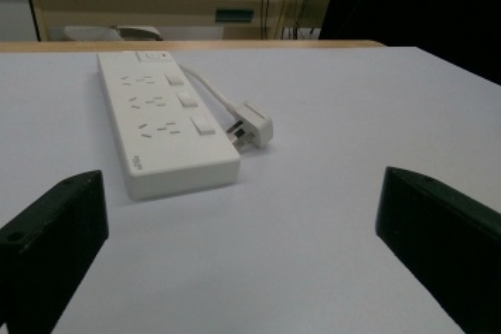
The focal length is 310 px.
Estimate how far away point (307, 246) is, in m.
0.21
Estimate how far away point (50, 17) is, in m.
1.26
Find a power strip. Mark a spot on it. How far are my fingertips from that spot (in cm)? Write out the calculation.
Where the fingertips would meet: pixel (235, 184), depth ≈ 11.4 cm
Power strip: pixel (167, 122), depth ≈ 26.2 cm
Forward = object depth - fingertip depth = 26.2 - 11.4 = 14.8 cm
Right of the fingertips ≈ -4.5 cm
Down from the fingertips ≈ -4.3 cm
Total distance = √(forward² + right² + down²) = √(14.8² + (-4.5)² + (-4.3)²) = 16.1 cm
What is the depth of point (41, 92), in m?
0.32
